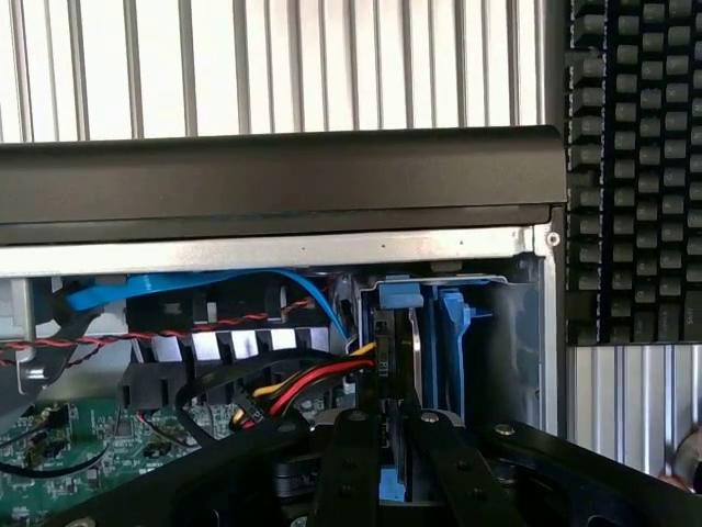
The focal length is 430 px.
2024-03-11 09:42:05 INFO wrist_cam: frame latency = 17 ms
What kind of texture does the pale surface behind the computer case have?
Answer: Ridged, with parallel lines
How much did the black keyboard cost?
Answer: Can't tell from the photo
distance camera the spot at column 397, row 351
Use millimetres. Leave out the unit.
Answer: 177
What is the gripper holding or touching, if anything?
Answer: It appears to be gripping a black connector with red, yellow and black wires.
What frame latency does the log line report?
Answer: The log line reports a frame latency of 17 ms.
